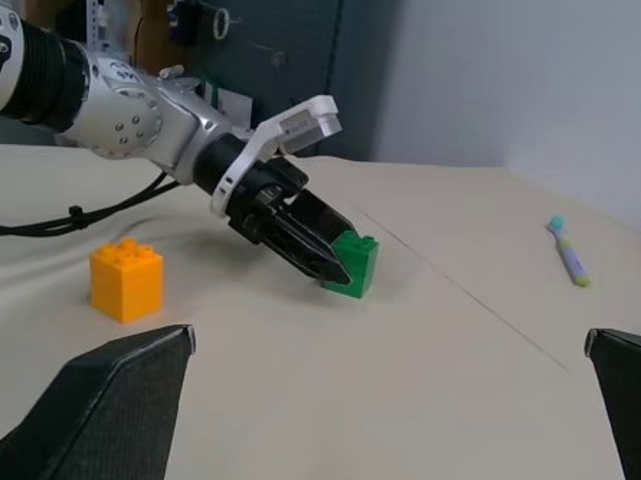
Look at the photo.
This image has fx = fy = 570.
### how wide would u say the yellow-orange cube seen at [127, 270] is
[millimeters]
About 40 mm, judging by the image.

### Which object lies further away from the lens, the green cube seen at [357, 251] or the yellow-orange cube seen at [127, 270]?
The green cube is the more distant one.

